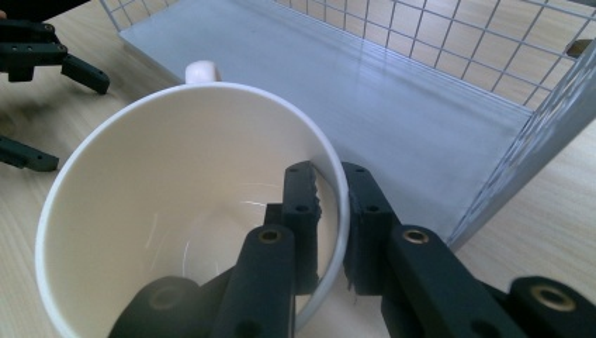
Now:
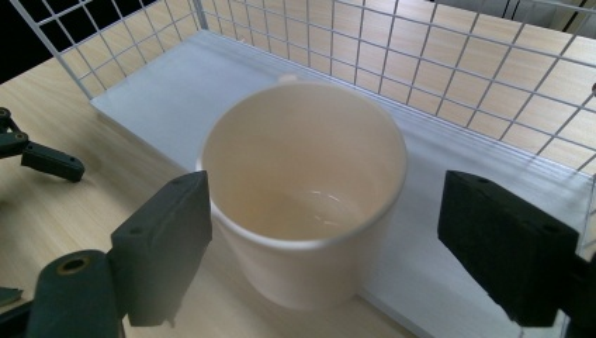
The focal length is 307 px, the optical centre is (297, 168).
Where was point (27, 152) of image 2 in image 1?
[66, 61]
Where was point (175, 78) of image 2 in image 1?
[191, 18]
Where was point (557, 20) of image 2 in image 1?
out of view
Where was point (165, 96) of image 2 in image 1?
[180, 32]
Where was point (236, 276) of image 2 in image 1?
hidden
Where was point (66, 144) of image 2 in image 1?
[97, 67]
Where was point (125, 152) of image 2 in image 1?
[144, 75]
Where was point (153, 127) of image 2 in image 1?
[168, 54]
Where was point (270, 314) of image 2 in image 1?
hidden
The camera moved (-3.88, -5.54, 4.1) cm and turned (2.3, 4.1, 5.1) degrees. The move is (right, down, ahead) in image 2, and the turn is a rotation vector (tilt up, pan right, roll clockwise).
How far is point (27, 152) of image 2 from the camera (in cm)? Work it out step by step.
Same point in image 1: (66, 61)
Lens distortion: small
With the camera's turn undone = (66, 61) rotated by (-2.3, -4.1, -5.1) degrees = (24, 91)
Disparity in y = 91 - 152 = -61 px
Pixels from centre = 91 - 168 = -77 px
Depth = (focal length · move down - pixels from centre · move ahead) / disparity = (307 · (-5.54) - (-77) · 4.1) / (-61) = (-1700.78 - (-315.7)) / (-61) = -1385.08 / (-61) = 22.7 cm
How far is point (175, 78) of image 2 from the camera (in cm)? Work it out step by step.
Same point in image 1: (191, 18)
Lens distortion: small
With the camera's turn undone = (191, 18) rotated by (-2.3, -4.1, -5.1) degrees = (155, 40)
Disparity in y = 40 - 78 = -38 px
Pixels from centre = 40 - 168 = -128 px
Depth = (focal length · move down - pixels from centre · move ahead) / disparity = (307 · (-5.54) - (-128) · 4.1) / (-38) = (-1700.78 - (-524.8)) / (-38) = -1175.98 / (-38) = 30.9 cm
